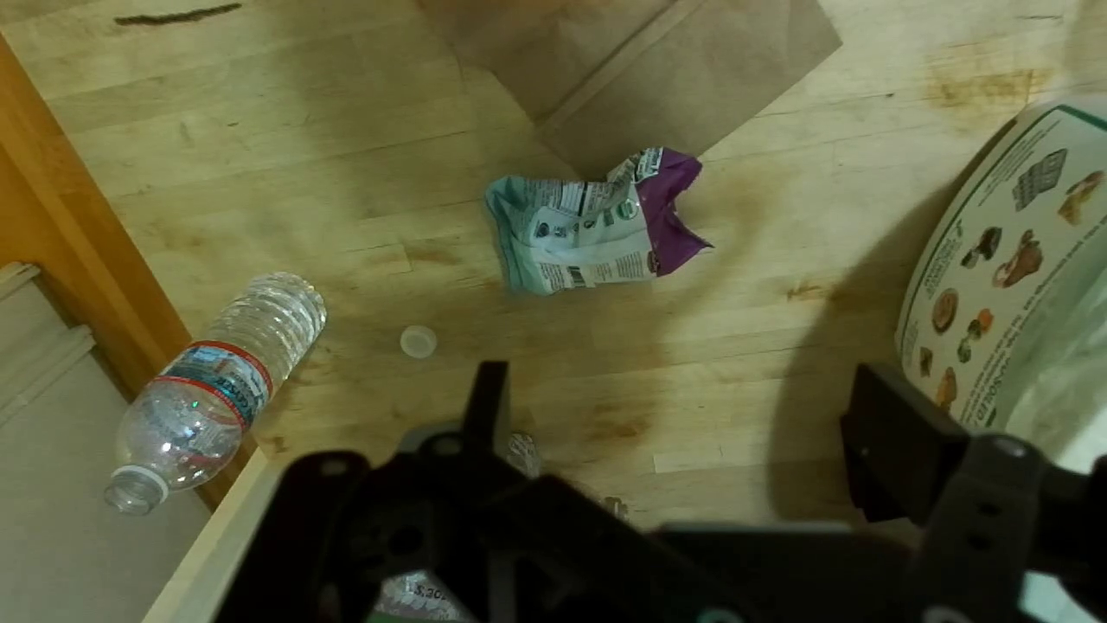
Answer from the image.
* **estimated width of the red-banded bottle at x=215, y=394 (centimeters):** 5.9
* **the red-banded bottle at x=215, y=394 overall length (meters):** 0.194
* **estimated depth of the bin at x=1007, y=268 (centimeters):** 33.0
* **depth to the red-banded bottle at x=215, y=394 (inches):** 14.5
